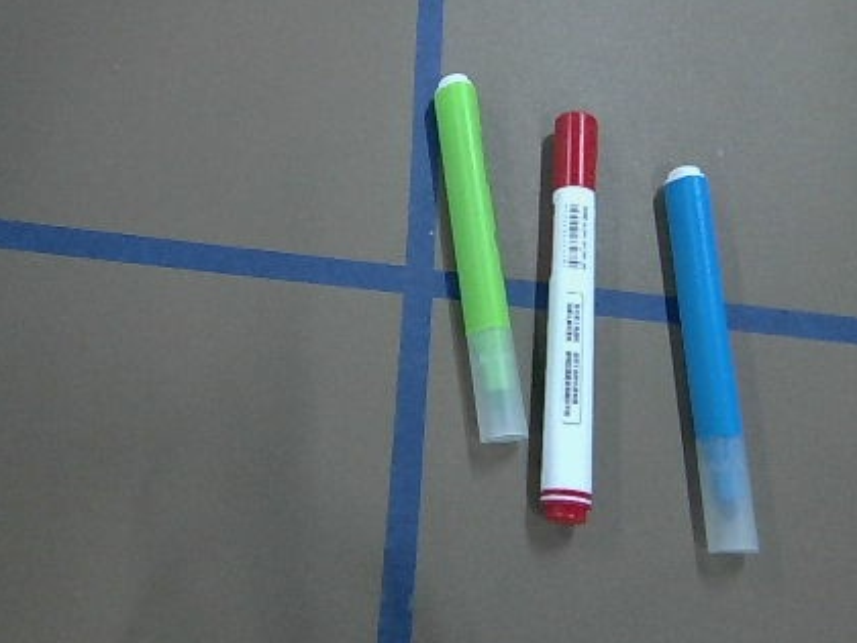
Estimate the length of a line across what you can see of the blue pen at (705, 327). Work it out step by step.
Physical span ≈ 13.1 cm
Endpoints: (686, 166), (733, 553)
Span in pixels = √((733 − 686)² + (553 − 166)²) = 390 px
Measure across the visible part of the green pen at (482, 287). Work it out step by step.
Physical span ≈ 13.2 cm
Endpoints: (452, 74), (505, 442)
Span in pixels = √((505 − 452)² + (442 − 74)²) = 372 px
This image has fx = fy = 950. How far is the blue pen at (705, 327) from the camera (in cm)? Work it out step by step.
Depth = focal length × physical span ÷ span in pixels = 950 × 13.1 ÷ 390 = 31.9 cm
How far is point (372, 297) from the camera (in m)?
0.32
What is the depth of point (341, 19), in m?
0.36
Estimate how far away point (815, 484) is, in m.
0.31
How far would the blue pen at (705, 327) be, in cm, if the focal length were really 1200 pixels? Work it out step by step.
Depth = focal length × physical span ÷ span in pixels = 1200 × 13.1 ÷ 390 = 40.3 cm
